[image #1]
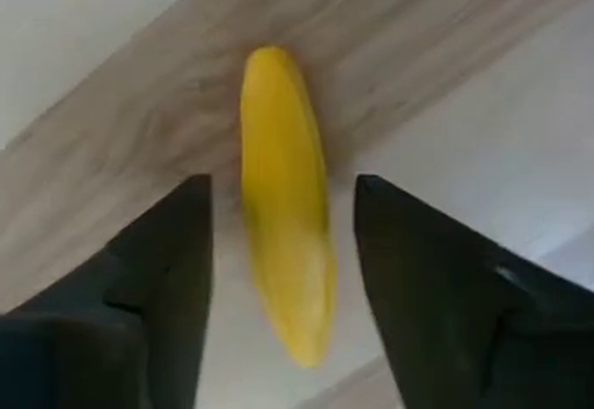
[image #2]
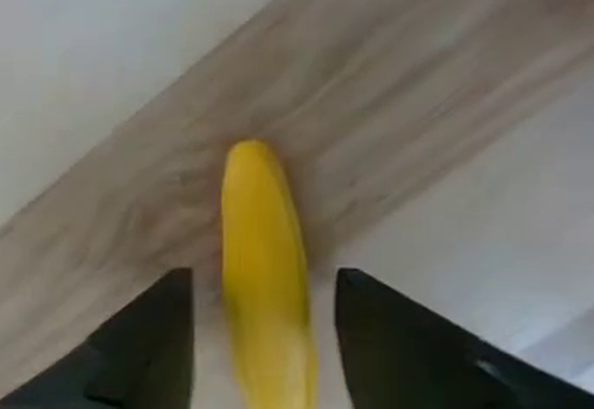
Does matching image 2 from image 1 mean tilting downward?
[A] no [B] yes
A
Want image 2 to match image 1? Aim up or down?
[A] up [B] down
B
